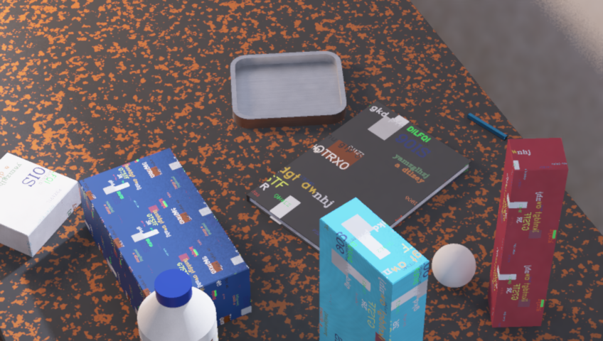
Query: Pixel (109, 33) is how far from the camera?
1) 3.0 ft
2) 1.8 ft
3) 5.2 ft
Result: 3
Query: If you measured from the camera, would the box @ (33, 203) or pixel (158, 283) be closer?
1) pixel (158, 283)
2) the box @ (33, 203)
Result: 1
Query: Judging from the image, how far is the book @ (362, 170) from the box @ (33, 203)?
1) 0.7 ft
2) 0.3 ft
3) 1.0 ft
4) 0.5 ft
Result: 3
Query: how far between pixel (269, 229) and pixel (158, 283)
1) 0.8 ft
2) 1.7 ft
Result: 1
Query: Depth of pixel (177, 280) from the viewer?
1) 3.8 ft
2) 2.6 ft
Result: 1
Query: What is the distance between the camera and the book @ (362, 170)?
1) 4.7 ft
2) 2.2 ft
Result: 1
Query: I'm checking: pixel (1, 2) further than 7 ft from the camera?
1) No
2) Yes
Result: 1
